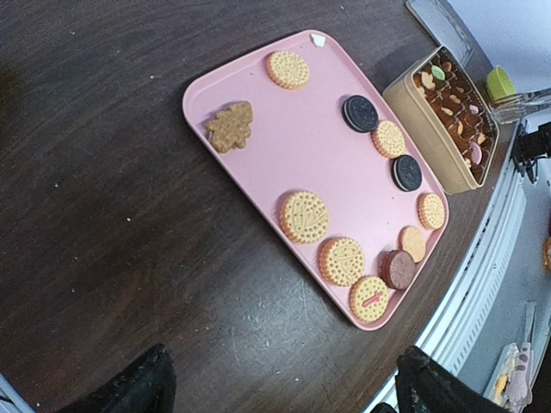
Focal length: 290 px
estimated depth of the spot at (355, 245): 28 centimetres
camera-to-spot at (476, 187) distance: 33 centimetres
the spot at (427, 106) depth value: 30 centimetres
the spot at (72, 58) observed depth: 20 centimetres
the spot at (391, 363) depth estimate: 30 centimetres
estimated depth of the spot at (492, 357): 39 centimetres
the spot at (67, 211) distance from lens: 19 centimetres
